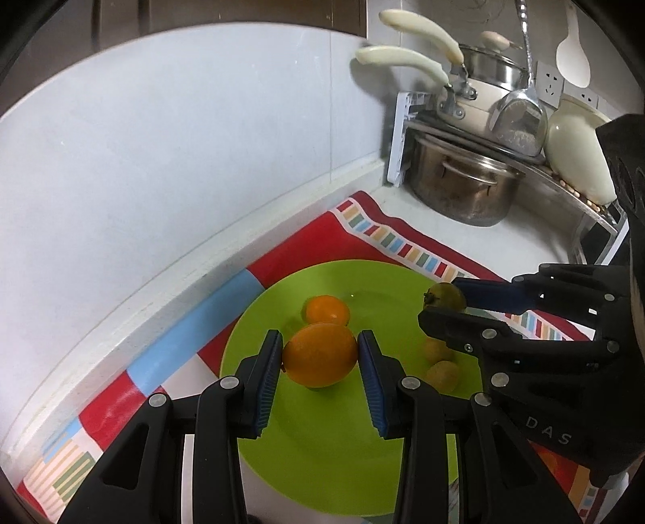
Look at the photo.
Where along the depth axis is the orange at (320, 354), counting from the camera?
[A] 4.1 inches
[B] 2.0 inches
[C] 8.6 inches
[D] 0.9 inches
A
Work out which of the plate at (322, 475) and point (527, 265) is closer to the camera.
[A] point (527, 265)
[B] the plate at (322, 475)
B
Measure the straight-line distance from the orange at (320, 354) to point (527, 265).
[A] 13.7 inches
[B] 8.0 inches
A
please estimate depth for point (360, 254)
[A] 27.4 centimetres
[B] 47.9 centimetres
A
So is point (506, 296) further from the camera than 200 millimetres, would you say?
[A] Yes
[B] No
B
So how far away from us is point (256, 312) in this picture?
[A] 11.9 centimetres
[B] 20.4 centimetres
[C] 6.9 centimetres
B
